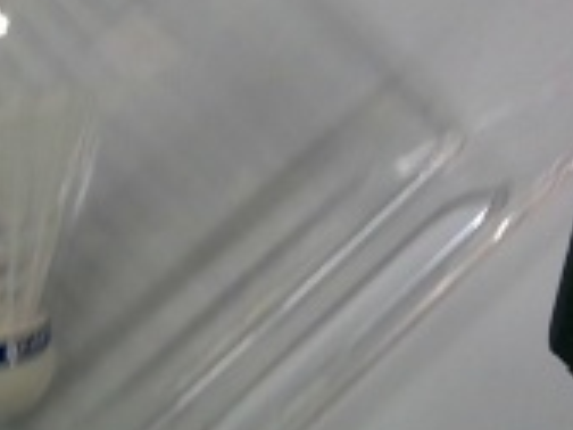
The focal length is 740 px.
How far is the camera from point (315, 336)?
0.215 meters

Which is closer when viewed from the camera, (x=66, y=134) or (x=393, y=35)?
(x=66, y=134)

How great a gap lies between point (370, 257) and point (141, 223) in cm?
6.5

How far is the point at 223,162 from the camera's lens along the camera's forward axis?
0.211 meters

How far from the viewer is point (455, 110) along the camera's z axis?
0.229m

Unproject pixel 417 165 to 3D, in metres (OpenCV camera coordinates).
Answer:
(0.036, -0.014, 0.225)

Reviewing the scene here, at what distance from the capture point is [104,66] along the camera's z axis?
0.205 m

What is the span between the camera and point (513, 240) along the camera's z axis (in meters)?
0.231

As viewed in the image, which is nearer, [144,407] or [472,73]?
[144,407]

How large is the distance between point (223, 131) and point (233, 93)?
0.011m

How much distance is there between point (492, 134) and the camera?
231 millimetres

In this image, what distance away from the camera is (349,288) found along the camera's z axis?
0.218 meters

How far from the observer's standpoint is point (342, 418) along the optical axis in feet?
0.706

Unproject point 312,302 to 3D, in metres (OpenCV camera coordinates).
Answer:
(0.006, 0.024, 0.215)

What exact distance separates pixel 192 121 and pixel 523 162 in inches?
3.80

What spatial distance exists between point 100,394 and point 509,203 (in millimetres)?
128

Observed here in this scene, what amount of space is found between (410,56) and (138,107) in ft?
0.267

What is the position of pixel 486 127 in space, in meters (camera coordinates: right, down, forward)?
(0.056, -0.026, 0.231)

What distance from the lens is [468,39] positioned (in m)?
0.232

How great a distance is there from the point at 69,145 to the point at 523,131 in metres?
0.131

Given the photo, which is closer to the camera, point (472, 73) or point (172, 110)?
point (172, 110)
